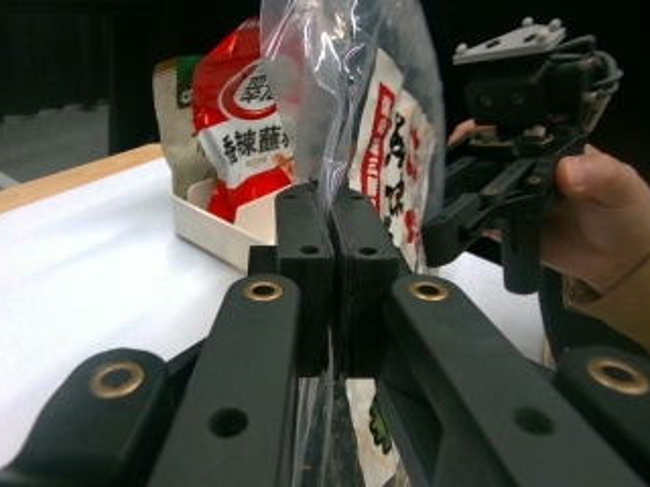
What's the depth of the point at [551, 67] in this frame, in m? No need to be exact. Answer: around 0.26 metres
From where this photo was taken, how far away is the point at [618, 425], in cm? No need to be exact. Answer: around 5 centimetres
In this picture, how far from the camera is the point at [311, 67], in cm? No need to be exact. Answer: around 12 centimetres
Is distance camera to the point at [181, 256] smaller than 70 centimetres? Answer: yes
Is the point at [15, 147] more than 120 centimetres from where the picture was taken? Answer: yes
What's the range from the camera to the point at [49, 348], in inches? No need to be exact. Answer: around 12 inches
